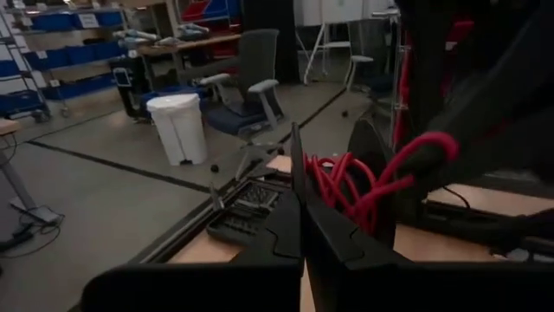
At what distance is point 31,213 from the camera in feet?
6.75

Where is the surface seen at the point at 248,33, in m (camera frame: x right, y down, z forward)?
(-0.234, -0.978, 2.185)

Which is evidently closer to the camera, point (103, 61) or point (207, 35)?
point (207, 35)

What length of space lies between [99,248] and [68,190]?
1.05 meters

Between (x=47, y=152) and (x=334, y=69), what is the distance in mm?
4250

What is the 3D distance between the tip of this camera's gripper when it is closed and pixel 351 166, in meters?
0.04

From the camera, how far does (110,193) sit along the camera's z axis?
7.503ft

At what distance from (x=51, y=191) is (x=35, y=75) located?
3.07 m

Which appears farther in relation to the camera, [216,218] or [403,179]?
[216,218]

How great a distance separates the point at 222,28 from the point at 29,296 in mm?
3959

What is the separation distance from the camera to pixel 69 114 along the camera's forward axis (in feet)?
15.02

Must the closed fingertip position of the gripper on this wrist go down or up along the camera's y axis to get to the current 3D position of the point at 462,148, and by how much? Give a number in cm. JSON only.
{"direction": "up", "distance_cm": 2.2}

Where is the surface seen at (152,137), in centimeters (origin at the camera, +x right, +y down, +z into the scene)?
(-151.2, -25.2, 334.9)

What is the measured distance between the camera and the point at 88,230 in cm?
188.2

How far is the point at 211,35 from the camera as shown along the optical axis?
12.476 feet

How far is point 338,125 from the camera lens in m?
3.08

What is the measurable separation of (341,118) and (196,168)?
1738 millimetres

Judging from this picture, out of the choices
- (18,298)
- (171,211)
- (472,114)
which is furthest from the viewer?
(171,211)

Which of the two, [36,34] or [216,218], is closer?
[216,218]

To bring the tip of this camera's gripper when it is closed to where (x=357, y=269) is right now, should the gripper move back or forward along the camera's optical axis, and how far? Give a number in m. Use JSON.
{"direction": "back", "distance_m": 0.054}

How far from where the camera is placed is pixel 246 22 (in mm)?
3881

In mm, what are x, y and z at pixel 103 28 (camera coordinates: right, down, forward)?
(-2934, -2177, 4637)

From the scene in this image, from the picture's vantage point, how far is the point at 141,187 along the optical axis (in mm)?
2322

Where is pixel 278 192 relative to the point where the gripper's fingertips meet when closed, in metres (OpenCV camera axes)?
(-0.011, 0.058, 0.519)

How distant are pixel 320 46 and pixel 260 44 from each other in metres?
2.91

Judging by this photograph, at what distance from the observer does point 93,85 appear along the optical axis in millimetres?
4711

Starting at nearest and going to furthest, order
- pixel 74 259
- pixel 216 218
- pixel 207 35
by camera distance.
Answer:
pixel 216 218
pixel 74 259
pixel 207 35
